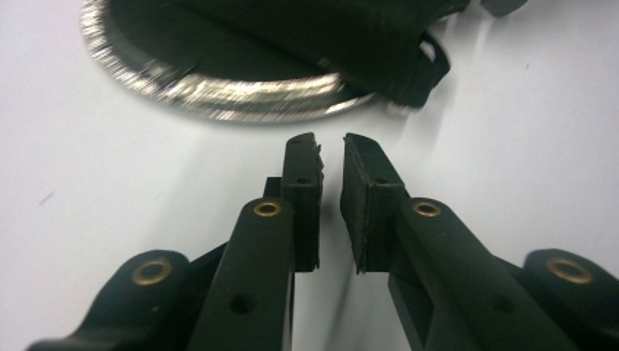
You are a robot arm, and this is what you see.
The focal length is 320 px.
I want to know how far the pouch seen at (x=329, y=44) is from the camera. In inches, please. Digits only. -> 4.9
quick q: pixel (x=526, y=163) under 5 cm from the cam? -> no
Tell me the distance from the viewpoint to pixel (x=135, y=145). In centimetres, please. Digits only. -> 13.6
